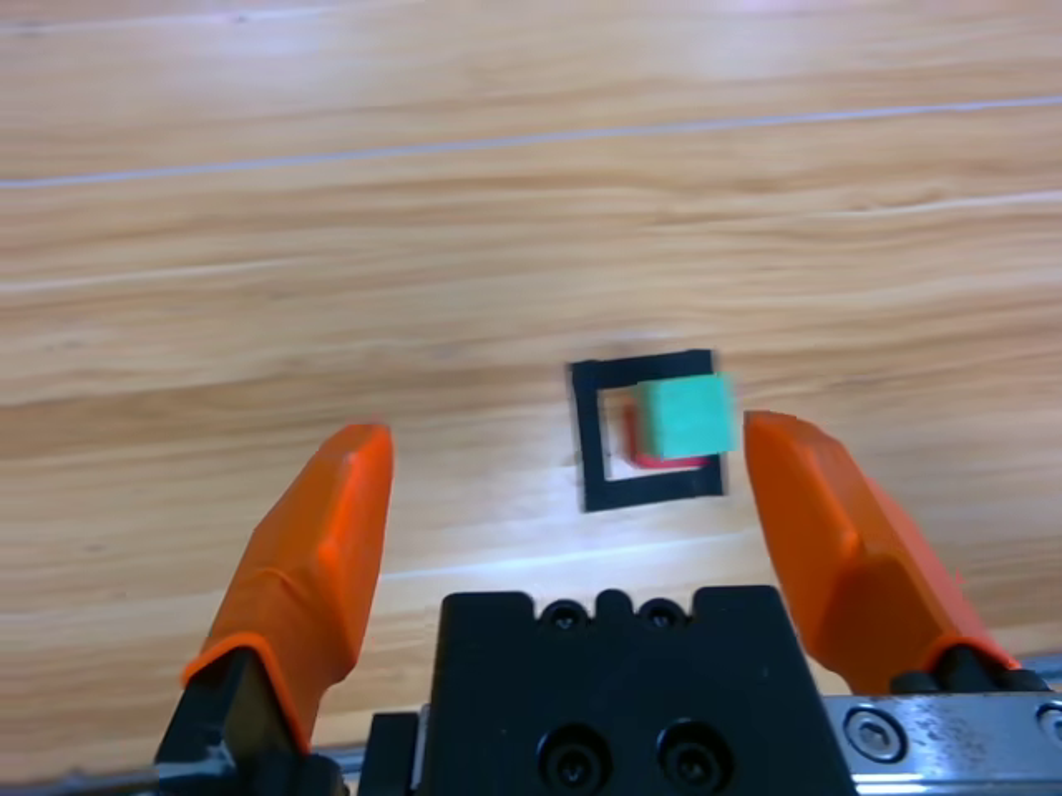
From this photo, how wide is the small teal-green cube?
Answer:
0.050 m.
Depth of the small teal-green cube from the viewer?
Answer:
0.367 m.
